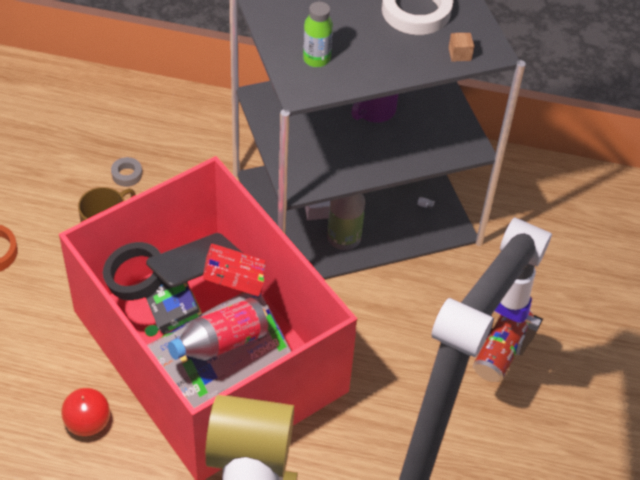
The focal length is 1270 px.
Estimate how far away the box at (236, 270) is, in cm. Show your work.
Physical span ≈ 9.6 cm
Endpoints: (206, 261), (263, 279)
Apparent span = sqrt((263 - 206)^2 + (279 - 261)^2) = 60 px
Distance = focal length * physical span / apparent span = 1270 * 9.6 / 60 = 203.2 cm
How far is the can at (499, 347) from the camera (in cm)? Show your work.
Physical span ≈ 10.5 cm
Endpoints: (484, 378), (514, 321)
Apparent span = sqrt((514 - 484)^2 + (378 - 321)^2) = 64 px
Distance = focal length * physical span / apparent span = 1270 * 10.5 / 64 = 208.4 cm
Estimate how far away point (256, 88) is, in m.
2.22
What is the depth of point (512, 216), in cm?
237.5
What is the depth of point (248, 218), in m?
2.13
